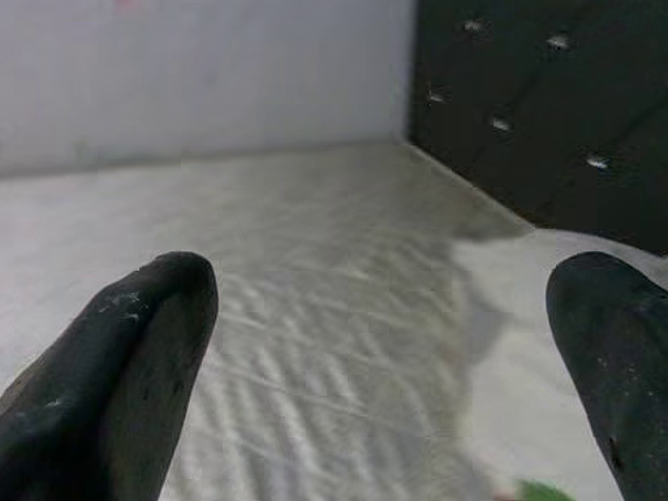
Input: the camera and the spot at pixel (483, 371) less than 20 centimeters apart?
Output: no
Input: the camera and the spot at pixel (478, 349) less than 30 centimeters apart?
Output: no
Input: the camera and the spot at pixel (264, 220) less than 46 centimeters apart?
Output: no
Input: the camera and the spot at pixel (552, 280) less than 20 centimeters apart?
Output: yes
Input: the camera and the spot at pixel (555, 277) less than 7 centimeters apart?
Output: no
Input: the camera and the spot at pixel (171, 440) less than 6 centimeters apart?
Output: no
